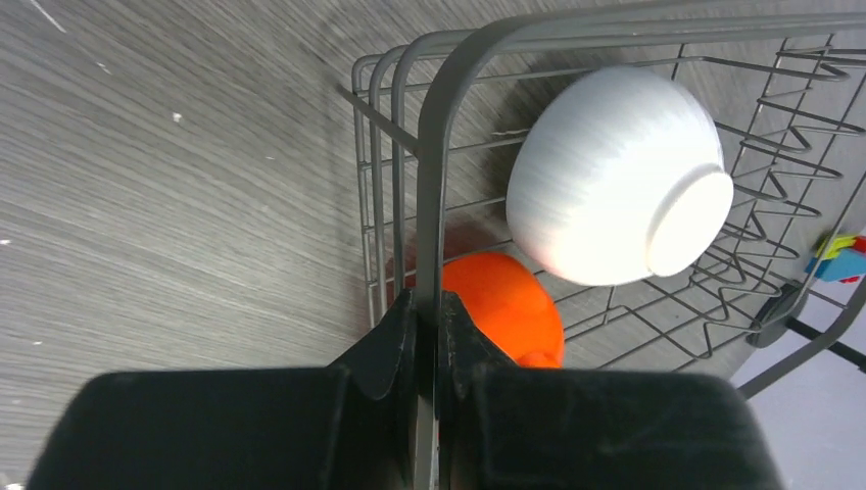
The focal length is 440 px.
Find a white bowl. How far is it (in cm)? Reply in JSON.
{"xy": [621, 186], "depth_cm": 18.5}
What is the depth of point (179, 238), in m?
0.182
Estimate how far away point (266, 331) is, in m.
0.224
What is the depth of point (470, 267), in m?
0.234
